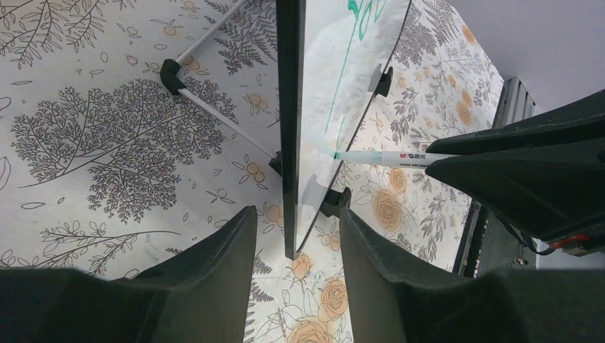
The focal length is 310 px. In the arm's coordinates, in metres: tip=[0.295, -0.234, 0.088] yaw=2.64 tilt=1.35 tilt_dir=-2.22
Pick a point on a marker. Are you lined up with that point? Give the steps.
Marker: pixel (389, 158)
Spot straight below the gripper: (298, 213)
Offset right in the image ≈ 0.060 m
Offset up in the image ≈ 0.042 m
Image right, in the arm's axes = (cos(yaw), sin(yaw)) = (cos(2.64), sin(2.64)) = (-0.877, 0.481)
Image up, in the arm's axes = (-sin(yaw), cos(yaw)) = (-0.481, -0.877)
Move = offset right · image right + offset up · image up = 0.060 · (-0.877, 0.481) + 0.042 · (-0.481, -0.877) = (-0.073, -0.008) m
Target = tip + move = (0.295, -0.234) + (-0.073, -0.008) = (0.222, -0.242) m
Distance to move = √((-0.073)² + (-0.008)²) = 0.073 m
Lined up (within 0.02 m)? 0.073 ≥ 0.02, so no
